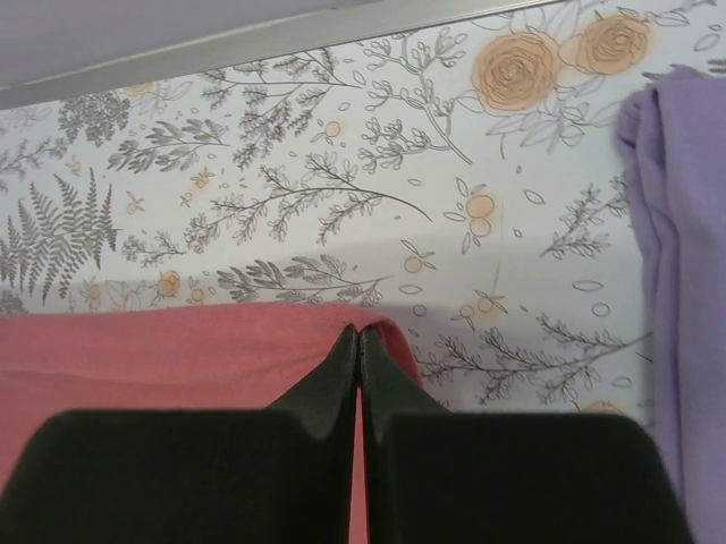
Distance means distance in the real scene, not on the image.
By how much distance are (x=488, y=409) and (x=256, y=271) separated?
0.147 m

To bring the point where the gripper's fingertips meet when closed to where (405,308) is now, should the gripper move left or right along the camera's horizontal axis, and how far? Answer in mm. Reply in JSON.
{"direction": "right", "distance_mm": 22}

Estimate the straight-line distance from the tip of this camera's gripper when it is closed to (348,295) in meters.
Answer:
0.086

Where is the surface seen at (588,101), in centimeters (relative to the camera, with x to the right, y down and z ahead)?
(9.9, -7.8, 19.5)

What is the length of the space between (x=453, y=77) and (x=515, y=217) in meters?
0.078

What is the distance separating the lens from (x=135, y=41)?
31.0 cm

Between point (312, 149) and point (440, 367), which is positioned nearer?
point (440, 367)

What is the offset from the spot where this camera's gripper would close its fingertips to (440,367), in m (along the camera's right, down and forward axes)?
(0.038, 0.024, 0.063)

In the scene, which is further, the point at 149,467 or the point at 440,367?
the point at 440,367

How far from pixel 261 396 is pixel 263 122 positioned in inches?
6.29

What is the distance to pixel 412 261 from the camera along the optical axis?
0.728 feet

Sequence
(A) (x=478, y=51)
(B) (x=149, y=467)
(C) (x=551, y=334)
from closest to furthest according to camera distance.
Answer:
(B) (x=149, y=467) < (C) (x=551, y=334) < (A) (x=478, y=51)

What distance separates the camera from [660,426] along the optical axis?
0.537 feet

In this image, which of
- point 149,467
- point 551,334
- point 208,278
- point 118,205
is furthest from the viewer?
point 118,205

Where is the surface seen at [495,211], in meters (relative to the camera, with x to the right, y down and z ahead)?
(0.061, -0.031, 0.208)

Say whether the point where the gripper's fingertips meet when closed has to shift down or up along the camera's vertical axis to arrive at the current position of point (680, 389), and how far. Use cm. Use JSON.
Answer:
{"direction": "down", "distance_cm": 2.0}

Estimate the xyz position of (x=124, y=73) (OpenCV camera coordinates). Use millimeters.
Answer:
(-175, -149, 323)

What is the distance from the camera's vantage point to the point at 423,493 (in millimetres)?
31

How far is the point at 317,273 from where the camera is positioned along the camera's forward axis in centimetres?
24.3

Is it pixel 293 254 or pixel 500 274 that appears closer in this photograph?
pixel 500 274

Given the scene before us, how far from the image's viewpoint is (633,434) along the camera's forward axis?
0.109 ft

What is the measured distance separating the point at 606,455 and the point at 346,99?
0.241 metres

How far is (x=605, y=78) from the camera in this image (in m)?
0.193

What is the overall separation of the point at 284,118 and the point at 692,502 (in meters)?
0.257

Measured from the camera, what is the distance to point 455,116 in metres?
0.219

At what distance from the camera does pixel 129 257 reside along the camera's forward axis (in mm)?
304

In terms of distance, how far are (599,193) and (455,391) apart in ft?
0.356
